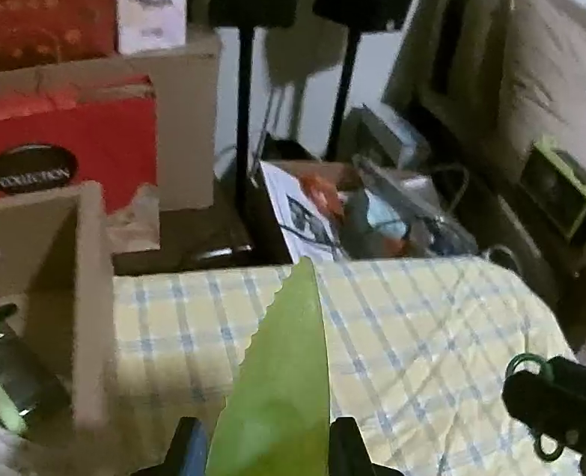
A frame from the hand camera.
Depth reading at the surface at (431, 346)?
Around 351 mm
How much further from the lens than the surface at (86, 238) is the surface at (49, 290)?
Around 78 mm
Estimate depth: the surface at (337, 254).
Around 701 mm
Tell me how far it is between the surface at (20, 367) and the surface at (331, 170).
Around 652 mm
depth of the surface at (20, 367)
Around 235 mm
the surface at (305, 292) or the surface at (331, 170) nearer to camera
The surface at (305, 292)
